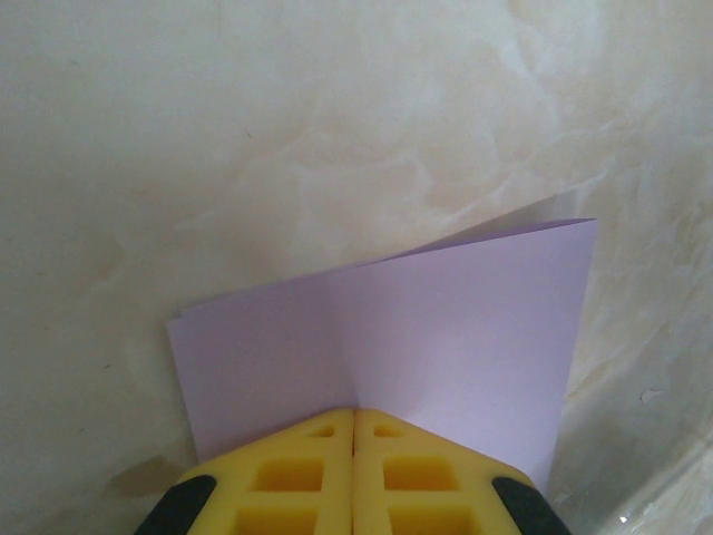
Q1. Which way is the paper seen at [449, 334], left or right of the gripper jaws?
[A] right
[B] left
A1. [A]

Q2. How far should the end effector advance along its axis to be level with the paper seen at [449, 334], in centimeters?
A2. 1.4 centimeters.

